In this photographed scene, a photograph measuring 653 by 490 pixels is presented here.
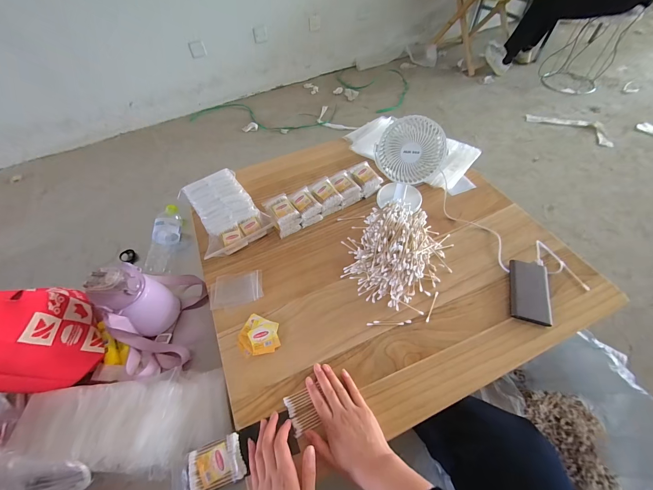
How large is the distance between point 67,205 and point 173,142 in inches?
27.31

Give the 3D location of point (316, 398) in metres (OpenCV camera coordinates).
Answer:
(-0.016, 0.256, 0.460)

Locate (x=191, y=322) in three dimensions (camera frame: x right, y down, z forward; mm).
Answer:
(-312, 180, 639)

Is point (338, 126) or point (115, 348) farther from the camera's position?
point (338, 126)

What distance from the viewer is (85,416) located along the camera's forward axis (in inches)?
18.36

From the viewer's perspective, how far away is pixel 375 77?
2.29 m

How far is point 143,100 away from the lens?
1.91m

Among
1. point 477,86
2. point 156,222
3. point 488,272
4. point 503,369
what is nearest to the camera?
point 503,369

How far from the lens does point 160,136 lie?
1897mm

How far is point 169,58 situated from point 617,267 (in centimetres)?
276.1

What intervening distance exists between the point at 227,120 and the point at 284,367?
193.0cm

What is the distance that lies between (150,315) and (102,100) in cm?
197.2

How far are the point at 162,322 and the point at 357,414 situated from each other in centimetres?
44.9

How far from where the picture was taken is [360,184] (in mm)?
727

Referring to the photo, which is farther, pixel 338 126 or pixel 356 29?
pixel 356 29

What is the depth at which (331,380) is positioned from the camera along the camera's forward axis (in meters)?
0.48

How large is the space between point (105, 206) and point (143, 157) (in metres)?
0.39

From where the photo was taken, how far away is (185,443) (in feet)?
1.54

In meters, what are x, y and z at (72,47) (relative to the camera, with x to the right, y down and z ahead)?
(-1.507, -1.176, 1.645)

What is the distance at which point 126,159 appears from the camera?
174.1 centimetres

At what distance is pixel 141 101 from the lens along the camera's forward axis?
6.257ft

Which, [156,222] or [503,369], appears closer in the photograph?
[503,369]

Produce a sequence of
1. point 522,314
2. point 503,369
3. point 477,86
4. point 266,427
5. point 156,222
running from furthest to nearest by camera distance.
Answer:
point 477,86 > point 156,222 > point 522,314 > point 503,369 > point 266,427
